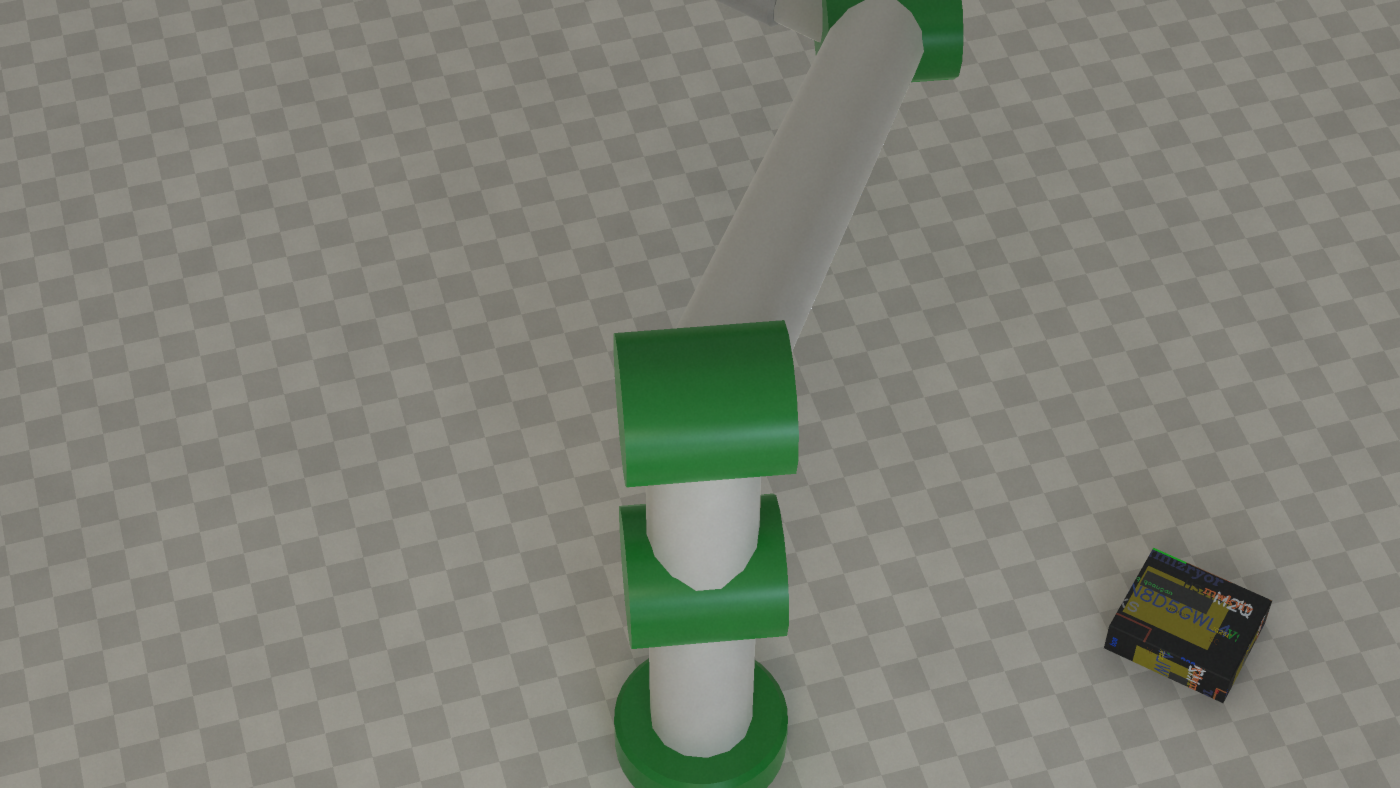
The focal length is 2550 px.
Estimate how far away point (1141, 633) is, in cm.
165.6
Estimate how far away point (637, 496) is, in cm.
175.7
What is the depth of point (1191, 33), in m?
2.05
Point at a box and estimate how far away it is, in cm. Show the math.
Location: (1187, 624)
Opposite edges: (1126, 595), (1248, 652)
Size in pixels = sqrt((1248 - 1126)^2 + (652 - 595)^2) = 135 px
True size ≈ 8.6 cm
Distance from the camera = focal length * true size / size in pixels = 2550 * 8.6 / 135 = 162.4 cm
